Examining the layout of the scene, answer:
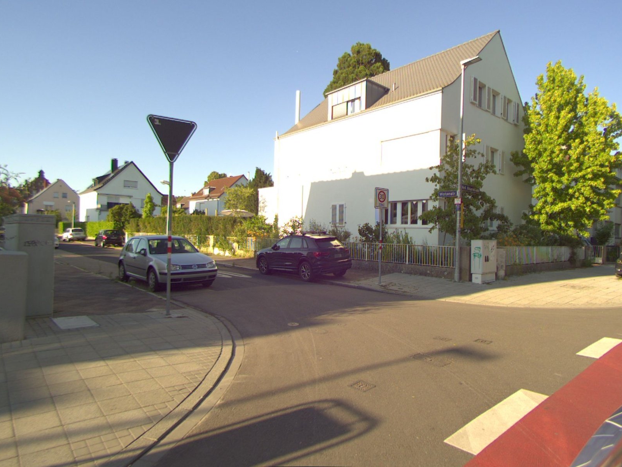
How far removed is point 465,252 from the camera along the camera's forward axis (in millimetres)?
13045

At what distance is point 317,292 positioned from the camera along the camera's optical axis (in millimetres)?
10314

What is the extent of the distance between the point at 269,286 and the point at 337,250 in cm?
325

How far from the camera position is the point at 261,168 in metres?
52.1

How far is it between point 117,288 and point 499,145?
19.1 m

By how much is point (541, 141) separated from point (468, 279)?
12.3m

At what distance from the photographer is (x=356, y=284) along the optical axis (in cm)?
1265

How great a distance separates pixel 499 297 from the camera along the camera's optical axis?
1035 centimetres

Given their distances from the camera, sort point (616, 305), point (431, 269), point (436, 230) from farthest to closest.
1. point (436, 230)
2. point (431, 269)
3. point (616, 305)

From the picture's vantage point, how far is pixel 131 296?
353 inches

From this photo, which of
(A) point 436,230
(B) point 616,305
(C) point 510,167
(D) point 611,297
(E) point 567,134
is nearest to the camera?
(B) point 616,305

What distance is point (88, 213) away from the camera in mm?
62422

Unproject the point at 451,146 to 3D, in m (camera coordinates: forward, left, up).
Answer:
(17.62, -6.41, 3.79)

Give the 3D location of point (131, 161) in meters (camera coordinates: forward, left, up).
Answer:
(62.69, 29.43, 11.25)

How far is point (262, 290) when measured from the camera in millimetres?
10507

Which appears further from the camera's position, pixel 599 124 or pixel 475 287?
pixel 599 124

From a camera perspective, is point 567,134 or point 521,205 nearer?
point 567,134

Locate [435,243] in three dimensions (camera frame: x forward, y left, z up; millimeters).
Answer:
(16839, -5433, -398)

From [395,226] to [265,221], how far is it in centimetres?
1448

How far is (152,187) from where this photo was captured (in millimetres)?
65090

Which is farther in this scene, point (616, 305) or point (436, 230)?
point (436, 230)

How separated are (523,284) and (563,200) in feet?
34.9

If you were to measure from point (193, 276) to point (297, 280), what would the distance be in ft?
14.5
